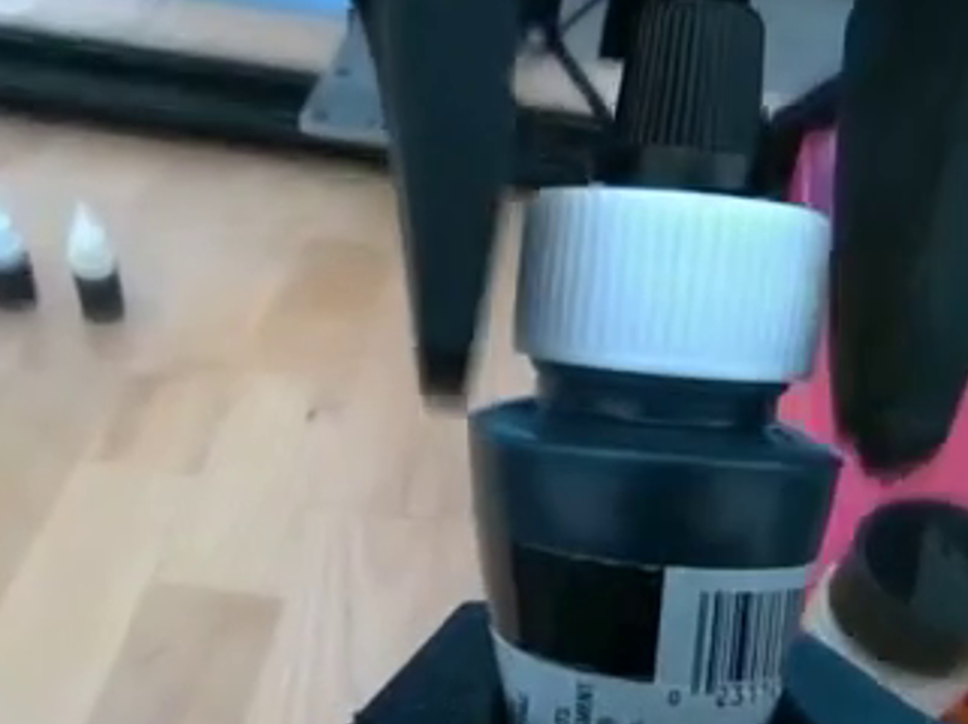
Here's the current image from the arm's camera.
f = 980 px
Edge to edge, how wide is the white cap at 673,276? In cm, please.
Just about 1.4 centimetres.
